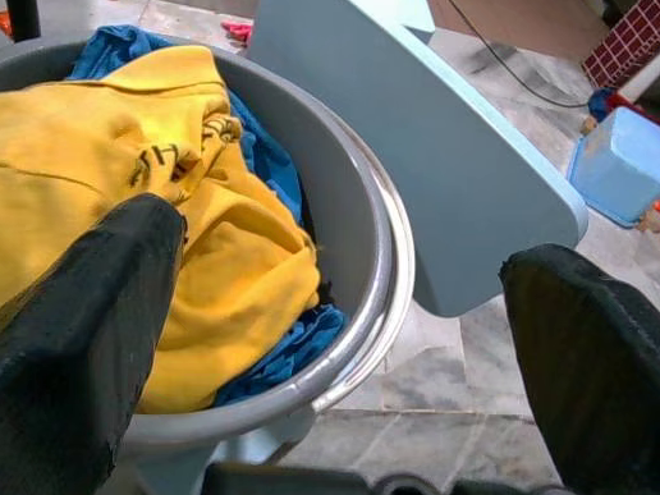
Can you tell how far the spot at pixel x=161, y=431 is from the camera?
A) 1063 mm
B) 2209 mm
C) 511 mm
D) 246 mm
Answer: D
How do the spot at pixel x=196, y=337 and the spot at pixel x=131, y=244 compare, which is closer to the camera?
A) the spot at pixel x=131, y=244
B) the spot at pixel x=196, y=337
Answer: A
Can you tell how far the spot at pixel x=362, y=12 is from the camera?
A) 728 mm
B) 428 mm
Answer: B
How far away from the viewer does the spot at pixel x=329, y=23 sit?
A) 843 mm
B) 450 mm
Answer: B
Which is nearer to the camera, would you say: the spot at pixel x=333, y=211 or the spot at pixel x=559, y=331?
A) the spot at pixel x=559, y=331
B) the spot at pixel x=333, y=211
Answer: A
